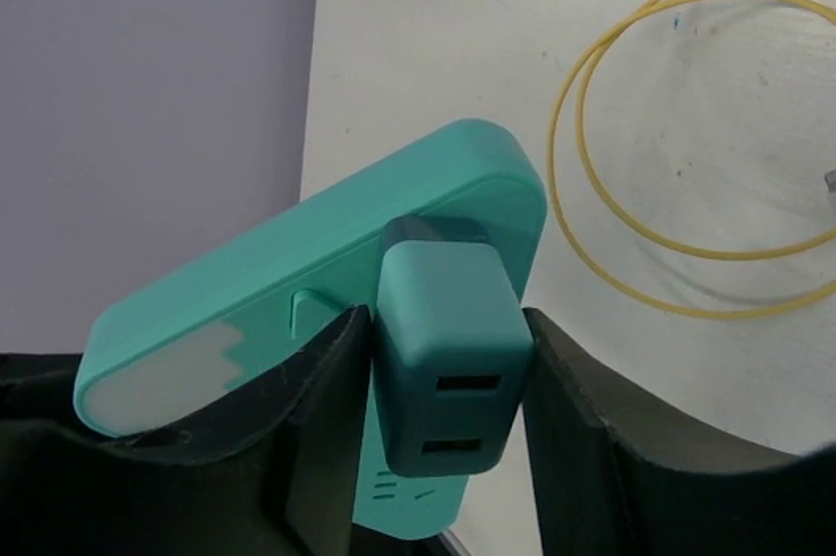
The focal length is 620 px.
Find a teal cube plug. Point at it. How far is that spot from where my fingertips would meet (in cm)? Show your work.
Where the fingertips would meet: pixel (443, 323), depth: about 14.9 cm
Teal cube plug: pixel (452, 364), depth: about 11.4 cm
Ahead = object depth - fingertip depth = 11.4 - 14.9 = -3.5 cm
Right of the fingertips: about 0.2 cm
Down from the fingertips: about 0.3 cm
Distance = sqrt(ahead^2 + right^2 + down^2) = sqrt((-3.5)^2 + 0.2^2 + 0.3^2) = 3.5 cm
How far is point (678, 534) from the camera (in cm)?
5.2
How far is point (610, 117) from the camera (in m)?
0.293
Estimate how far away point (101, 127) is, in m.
0.500
